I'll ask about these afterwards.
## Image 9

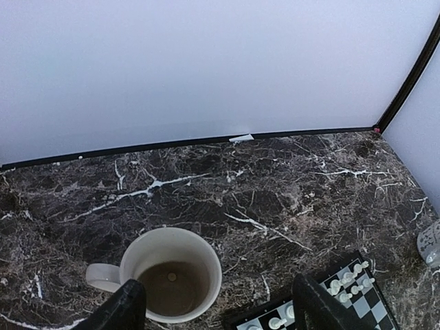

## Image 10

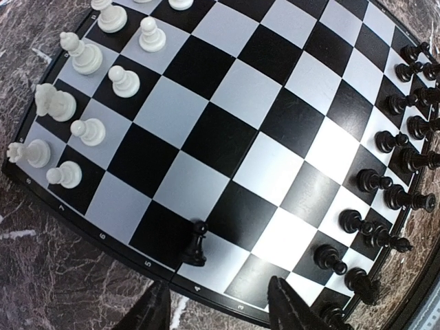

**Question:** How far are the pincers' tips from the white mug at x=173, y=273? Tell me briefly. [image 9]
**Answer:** 9.5 in away.

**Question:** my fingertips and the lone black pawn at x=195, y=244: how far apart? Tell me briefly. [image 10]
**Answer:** That's about 1.3 in.

